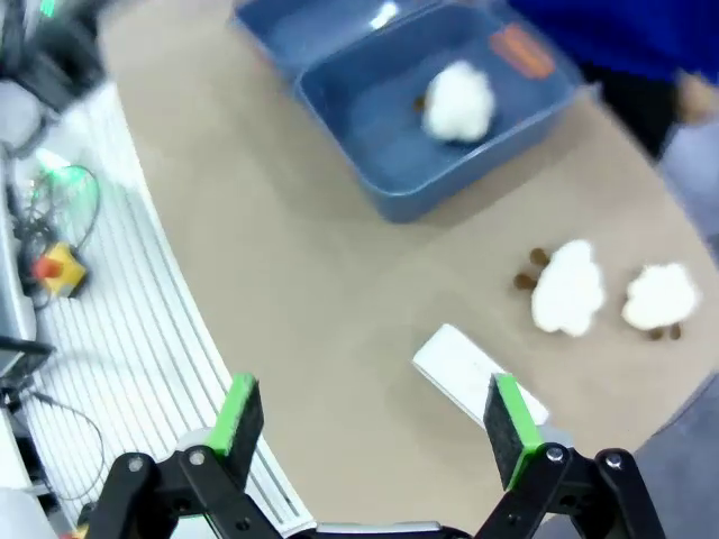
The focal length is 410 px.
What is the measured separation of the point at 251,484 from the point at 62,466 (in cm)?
44.2

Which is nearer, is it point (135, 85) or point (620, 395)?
point (620, 395)

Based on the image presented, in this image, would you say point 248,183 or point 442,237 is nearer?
point 442,237

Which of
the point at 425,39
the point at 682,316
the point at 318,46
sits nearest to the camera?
the point at 682,316

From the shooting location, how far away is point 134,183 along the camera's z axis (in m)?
0.700

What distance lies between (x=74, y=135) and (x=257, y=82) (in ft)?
1.816

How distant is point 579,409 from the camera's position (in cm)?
38.6

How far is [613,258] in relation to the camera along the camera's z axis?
0.417 metres

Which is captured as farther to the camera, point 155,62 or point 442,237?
point 155,62

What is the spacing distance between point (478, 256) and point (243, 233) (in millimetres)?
275

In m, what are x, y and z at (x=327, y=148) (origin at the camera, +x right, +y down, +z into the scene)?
(-0.041, -0.160, 0.489)

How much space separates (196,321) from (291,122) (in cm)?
34.1

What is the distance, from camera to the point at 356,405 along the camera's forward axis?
0.416m

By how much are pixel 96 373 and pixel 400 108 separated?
0.675m

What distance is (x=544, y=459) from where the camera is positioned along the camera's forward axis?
86 millimetres

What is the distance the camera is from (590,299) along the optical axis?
37.9 cm

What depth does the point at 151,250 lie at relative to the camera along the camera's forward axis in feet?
2.167

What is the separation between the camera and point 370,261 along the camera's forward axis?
450 mm

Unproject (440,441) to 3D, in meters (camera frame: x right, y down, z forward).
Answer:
(0.084, 0.172, 0.398)

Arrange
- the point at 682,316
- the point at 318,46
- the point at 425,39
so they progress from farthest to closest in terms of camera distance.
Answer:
the point at 318,46, the point at 425,39, the point at 682,316

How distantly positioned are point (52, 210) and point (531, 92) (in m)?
0.942

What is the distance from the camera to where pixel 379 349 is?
0.427 m

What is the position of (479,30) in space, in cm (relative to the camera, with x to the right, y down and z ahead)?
(15.7, -32.7, 45.6)
